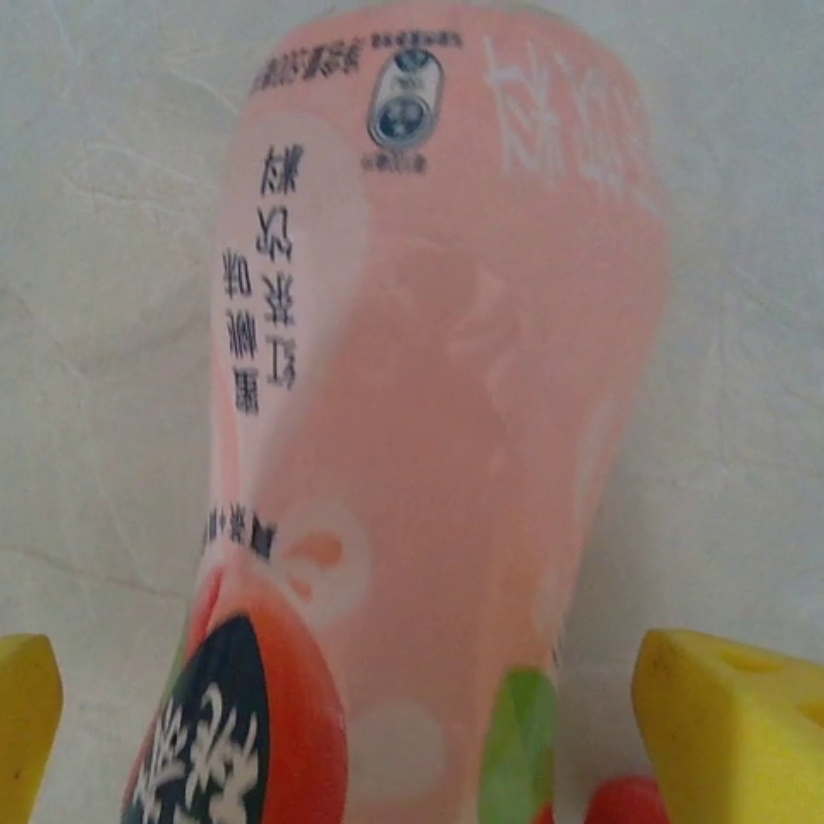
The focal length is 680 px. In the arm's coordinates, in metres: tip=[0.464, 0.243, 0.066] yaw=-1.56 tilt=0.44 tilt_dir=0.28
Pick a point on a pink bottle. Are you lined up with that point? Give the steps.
Pink bottle: at (436, 430)
Going straight down, the gripper lands at: (344, 668)
Error right in the picture ≈ 0.012 m
Error up in the picture ≈ 0.034 m
Picture right, in the arm's axes = (cos(yaw), sin(yaw)) = (cos(-1.56), sin(-1.56)) = (0.011, -1.000)
Picture up, in the arm's axes = (-sin(yaw), cos(yaw)) = (1.000, 0.011)
Move = error right · picture right + error up · picture up = 0.012 · (0.011, -1.000) + 0.034 · (1.000, 0.011) = (0.034, -0.012) m
Target = tip + move = (0.464, 0.243) + (0.034, -0.012) = (0.498, 0.231) m
Distance to move = √(0.034² + (-0.012)²) = 0.036 m
Lined up (within 0.02 m)? 0.036 ≥ 0.02, so no
